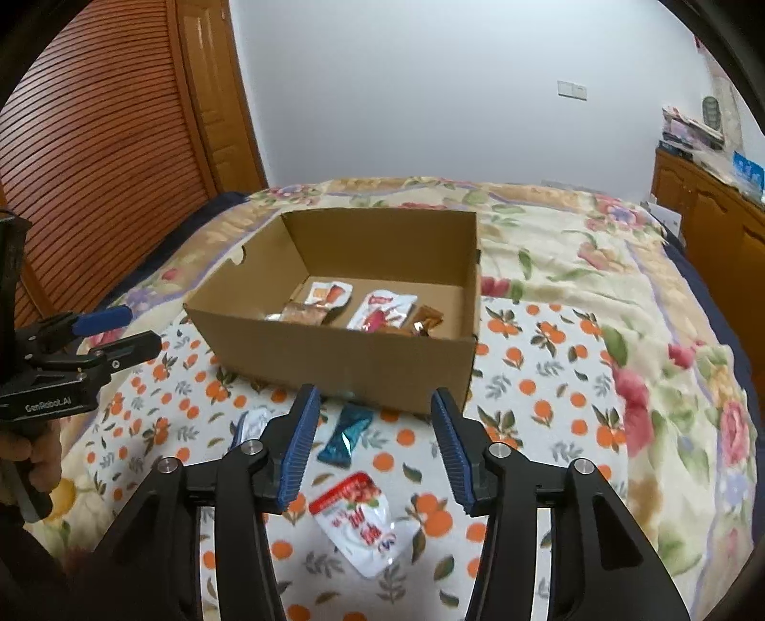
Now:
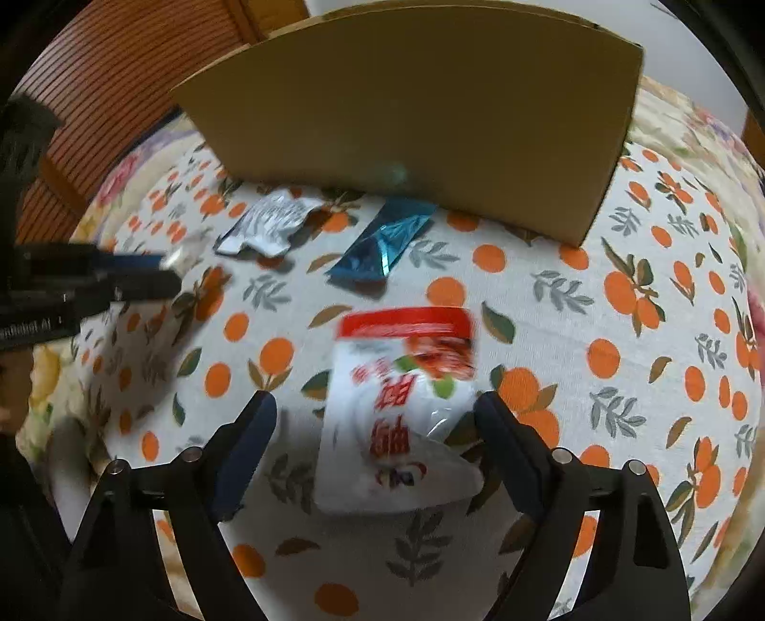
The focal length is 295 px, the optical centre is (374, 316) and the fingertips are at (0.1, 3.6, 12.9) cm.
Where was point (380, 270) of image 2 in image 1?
[346, 455]
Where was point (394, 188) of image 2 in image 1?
[347, 399]
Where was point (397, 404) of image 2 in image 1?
[362, 521]
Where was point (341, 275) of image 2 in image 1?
[325, 458]
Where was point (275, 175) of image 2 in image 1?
[266, 378]
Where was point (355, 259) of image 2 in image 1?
[331, 448]
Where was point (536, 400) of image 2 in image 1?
[437, 507]
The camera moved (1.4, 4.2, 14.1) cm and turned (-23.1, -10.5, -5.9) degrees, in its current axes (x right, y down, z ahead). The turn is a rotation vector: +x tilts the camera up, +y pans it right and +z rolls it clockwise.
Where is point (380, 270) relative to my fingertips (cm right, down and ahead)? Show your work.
In image 1: (346, 455)
Lens distortion: too large to triangulate
Depth ≈ 14.2 cm
Right of the camera = (x − centre x) × depth ÷ focal length = (380 − 374) × 14.2 ÷ 295 = 0.3 cm
Down from the camera = (y − centre y) × depth ÷ focal length = (270 − 316) × 14.2 ÷ 295 = -2.2 cm
Offset = (right, down, depth) − fingertips = (0.3, -2.2, 14.2) − (0.1, 3.6, 12.9) = (0.2, -5.8, 1.3) cm
Between the fingers? no
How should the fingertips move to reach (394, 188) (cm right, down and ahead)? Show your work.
In image 1: (347, 399)
Lens distortion: too large to triangulate
Depth ≈ 17.6 cm
Right of the camera ≈ 1.3 cm
Down from the camera ≈ -8.2 cm
Offset = (right, down, depth) − fingertips = (1.3, -8.2, 17.6) − (0.1, 3.6, 12.9) = (1.2, -11.8, 4.7) cm
Between the fingers? no
